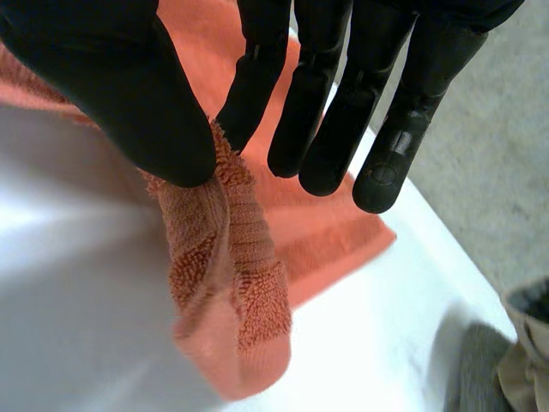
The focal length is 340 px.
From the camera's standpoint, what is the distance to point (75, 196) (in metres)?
0.176

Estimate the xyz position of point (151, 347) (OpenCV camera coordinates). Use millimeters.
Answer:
(-57, 68, 158)

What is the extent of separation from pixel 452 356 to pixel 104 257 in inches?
13.44

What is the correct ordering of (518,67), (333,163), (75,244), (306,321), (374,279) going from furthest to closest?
1. (518,67)
2. (374,279)
3. (306,321)
4. (75,244)
5. (333,163)

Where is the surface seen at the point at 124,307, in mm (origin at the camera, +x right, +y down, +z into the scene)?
(-70, 50, 160)

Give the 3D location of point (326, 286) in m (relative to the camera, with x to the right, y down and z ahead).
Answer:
(0.043, 0.066, 0.268)

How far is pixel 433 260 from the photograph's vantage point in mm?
463

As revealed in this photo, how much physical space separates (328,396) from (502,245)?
513 millimetres

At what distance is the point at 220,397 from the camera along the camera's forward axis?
166 mm

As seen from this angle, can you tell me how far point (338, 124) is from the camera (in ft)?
0.412

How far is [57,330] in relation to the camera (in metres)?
0.138

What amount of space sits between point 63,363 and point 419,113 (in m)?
0.164

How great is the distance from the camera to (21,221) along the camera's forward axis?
15.2cm

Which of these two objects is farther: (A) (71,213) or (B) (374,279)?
(B) (374,279)

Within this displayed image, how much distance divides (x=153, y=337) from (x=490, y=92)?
23.96 inches

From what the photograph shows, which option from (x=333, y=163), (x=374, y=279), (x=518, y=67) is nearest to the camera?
(x=333, y=163)

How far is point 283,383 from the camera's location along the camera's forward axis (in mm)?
194

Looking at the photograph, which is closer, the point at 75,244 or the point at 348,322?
the point at 75,244

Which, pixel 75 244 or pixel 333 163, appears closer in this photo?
pixel 333 163

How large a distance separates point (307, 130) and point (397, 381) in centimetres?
22.6

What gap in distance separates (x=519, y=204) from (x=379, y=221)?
31.3 centimetres

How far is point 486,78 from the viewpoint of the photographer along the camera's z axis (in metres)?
0.539

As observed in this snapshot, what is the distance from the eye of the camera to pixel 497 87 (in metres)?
0.534
